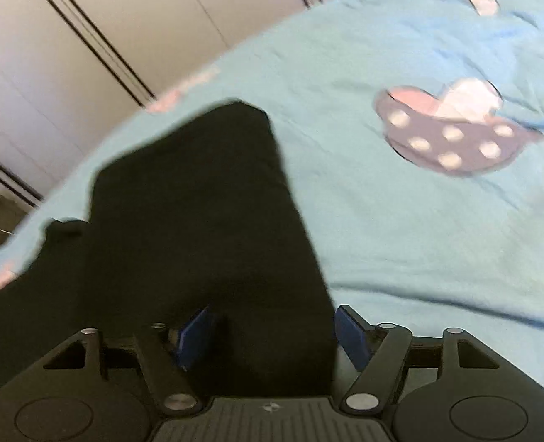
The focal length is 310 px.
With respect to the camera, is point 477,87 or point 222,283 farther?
point 477,87

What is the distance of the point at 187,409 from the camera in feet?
0.17

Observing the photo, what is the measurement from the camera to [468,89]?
20.4 cm

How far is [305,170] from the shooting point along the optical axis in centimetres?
22.0

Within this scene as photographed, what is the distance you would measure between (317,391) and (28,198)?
5.656 ft

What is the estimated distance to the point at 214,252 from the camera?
0.17 m

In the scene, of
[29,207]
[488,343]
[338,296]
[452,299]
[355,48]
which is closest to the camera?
[488,343]

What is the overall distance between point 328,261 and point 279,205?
44 millimetres

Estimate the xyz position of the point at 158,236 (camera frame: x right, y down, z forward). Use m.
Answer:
(-0.076, 0.010, 0.199)

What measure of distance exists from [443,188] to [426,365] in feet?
0.42

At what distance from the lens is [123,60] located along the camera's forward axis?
1.00 meters

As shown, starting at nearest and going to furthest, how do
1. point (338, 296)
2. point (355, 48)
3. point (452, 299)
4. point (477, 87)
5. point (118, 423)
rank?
point (118, 423), point (452, 299), point (338, 296), point (477, 87), point (355, 48)

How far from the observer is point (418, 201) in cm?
17.5

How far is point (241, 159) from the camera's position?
20.8 centimetres

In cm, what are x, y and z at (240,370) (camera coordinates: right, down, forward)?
(-1.5, 6.9, 13.2)

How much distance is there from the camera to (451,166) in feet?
0.58

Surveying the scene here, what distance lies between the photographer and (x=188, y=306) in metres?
0.16

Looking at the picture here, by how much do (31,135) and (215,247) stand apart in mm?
1422

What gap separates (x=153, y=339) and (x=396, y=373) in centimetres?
7.0

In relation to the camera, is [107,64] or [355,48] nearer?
[355,48]

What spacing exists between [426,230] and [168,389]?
15.9 centimetres

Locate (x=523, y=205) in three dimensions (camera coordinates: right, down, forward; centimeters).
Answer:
(15.4, -1.2, 14.3)

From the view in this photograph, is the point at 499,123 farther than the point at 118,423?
Yes
